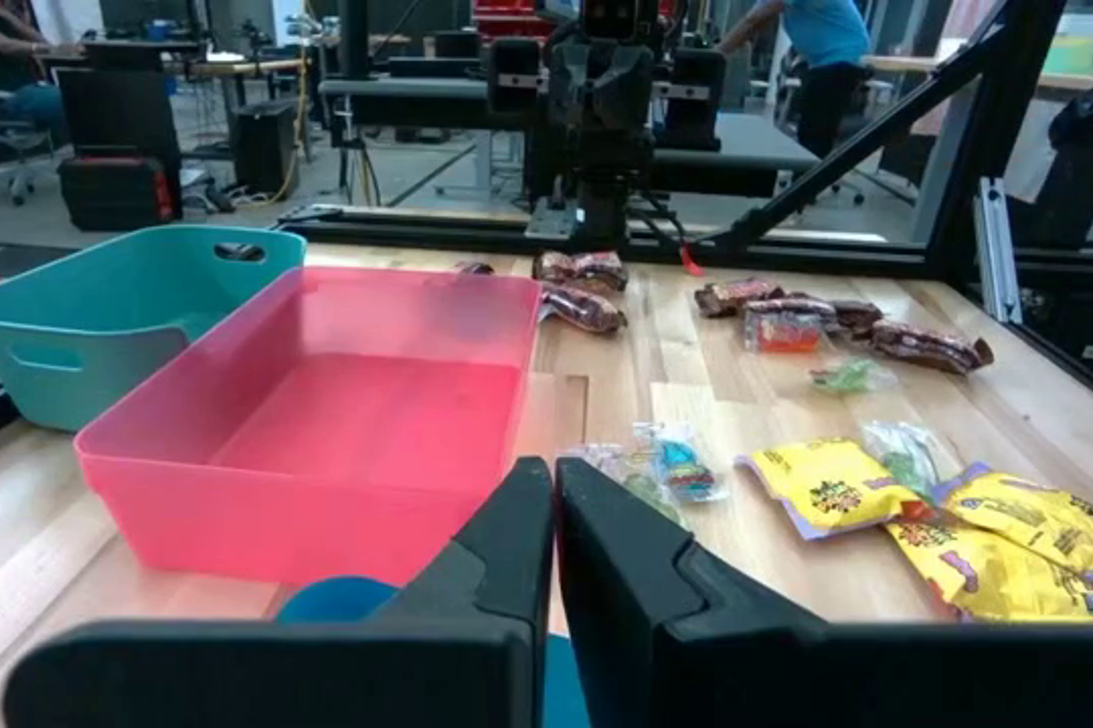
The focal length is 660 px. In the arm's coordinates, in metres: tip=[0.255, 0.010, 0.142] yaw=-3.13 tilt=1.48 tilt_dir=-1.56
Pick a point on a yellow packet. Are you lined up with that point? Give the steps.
Yellow packet: pixel (988, 577)
Spot straight below the gripper: below the image
Gap right in the image ≈ 0.210 m
Gap up in the image ≈ 0.128 m
Image right, in the arm's axes = (cos(yaw), sin(yaw)) = (cos(-3.13), sin(-3.13)) = (-1.000, -0.012)
Image up, in the arm's axes = (-sin(yaw), cos(yaw)) = (0.012, -1.000)
Move = gap right * image right + gap up * image up = 0.210 * (-1.000, -0.012) + 0.128 * (0.012, -1.000) = (-0.208, -0.131) m
Target = tip + move = (0.255, 0.010) + (-0.208, -0.131) = (0.047, -0.121) m
Length of the move = sqrt((-0.208)^2 + (-0.131)^2) = 0.246 m
Lined up (within 0.02 m)? 0.246 >= 0.02, so no
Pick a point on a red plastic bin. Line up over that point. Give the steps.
Red plastic bin: pixel (215, 472)
Spot straight below the gripper: below the image
Gap right in the image ≈ -0.119 m
Gap up in the image ≈ 0.126 m
Image right, in the arm's axes = (cos(yaw), sin(yaw)) = (cos(-3.13), sin(-3.13)) = (-1.000, -0.012)
Image up, in the arm's axes = (-sin(yaw), cos(yaw)) = (0.012, -1.000)
Move = gap right * image right + gap up * image up = -0.119 * (-1.000, -0.012) + 0.126 * (0.012, -1.000) = (0.121, -0.125) m
Target = tip + move = (0.255, 0.010) + (0.121, -0.125) = (0.376, -0.115) m
Length of the move = sqrt(0.121^2 + (-0.125)^2) = 0.174 m
Lined up to begin with (within 0.02 m)? 0.174 >= 0.02, so no
